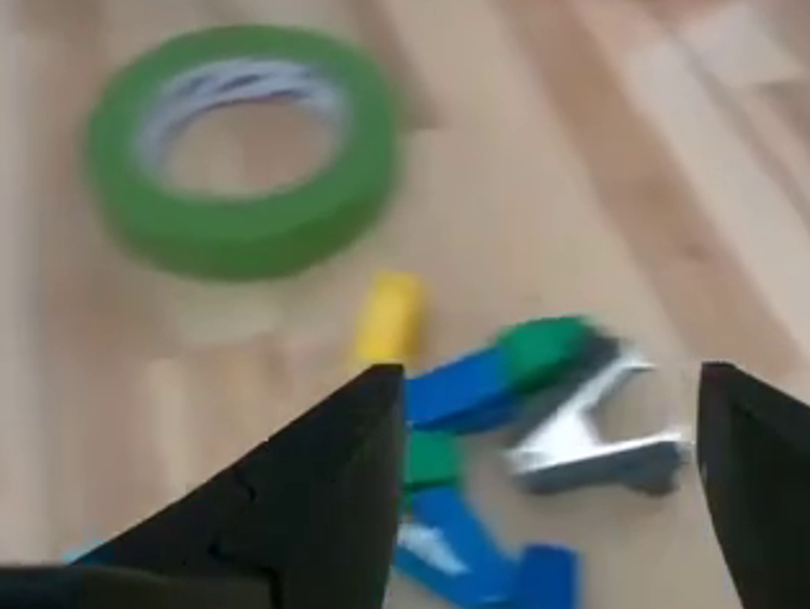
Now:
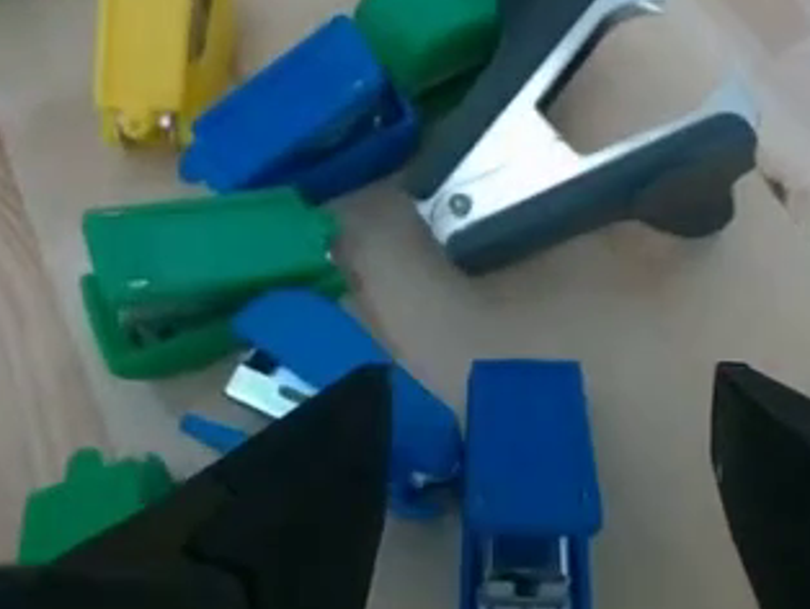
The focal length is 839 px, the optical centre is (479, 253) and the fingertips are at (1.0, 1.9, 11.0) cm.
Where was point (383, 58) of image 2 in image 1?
[508, 375]
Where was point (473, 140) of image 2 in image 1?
[544, 423]
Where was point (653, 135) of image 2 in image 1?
[635, 444]
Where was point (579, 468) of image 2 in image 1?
[574, 607]
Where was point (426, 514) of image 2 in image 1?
out of view
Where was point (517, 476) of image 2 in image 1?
[536, 601]
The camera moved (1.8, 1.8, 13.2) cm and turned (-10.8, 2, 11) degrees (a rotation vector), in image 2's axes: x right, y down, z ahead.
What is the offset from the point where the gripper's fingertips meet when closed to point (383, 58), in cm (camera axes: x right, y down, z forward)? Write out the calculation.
Same point in image 1: (508, 375)
Lens distortion: small
Without the rotation = (508, 375) rotated by (10.8, -2, -11) degrees = (486, 212)
Disparity in y = 212 - 58 = 154 px
Pixels from centre = 212 - 253 = -41 px
Depth = (focal length * move down - pixels from centre * move ahead) / disparity = (839 * 1.8 - (-41) * 13.2) / 154 = (1510.2 - (-541.2)) / 154 = 2051.4 / 154 = 13.3 cm
Right of the camera = (x - centre x) * depth / focal length = (383 - 479) * 13.3 / 839 = -1.5 cm
Down from the camera = (y - centre y) * depth / focal length = (58 - 253) * 13.3 / 839 = -3.1 cm
From the fingertips = (right, down, depth) - fingertips = (-1.5, -3.1, 13.3) - (1.0, 1.9, 11.0) = (-2.5, -5.0, 2.3) cm
Would closing now pinch that exact spot? no
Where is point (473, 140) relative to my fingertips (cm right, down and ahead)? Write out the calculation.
Same point in image 1: (544, 423)
Lens distortion: small
Without the rotation = (544, 423) rotated by (10.8, -2, -11) degrees = (529, 251)
Disparity in y = 251 - 140 = 111 px
Pixels from centre = 251 - 253 = -2 px
Depth = (focal length * move down - pixels from centre * move ahead) / disparity = (839 * 1.8 - (-2) * 13.2) / 111 = (1510.2 - (-26.4)) / 111 = 1536.6 / 111 = 13.8 cm
Right of the camera = (x - centre x) * depth / focal length = (473 - 479) * 13.8 / 839 = -0.1 cm
Down from the camera = (y - centre y) * depth / focal length = (140 - 253) * 13.8 / 839 = -1.9 cm
From the fingertips = (right, down, depth) - fingertips = (-0.1, -1.9, 13.8) - (1.0, 1.9, 11.0) = (-1.1, -3.8, 2.8) cm
Would closing now pinch that exact spot? no
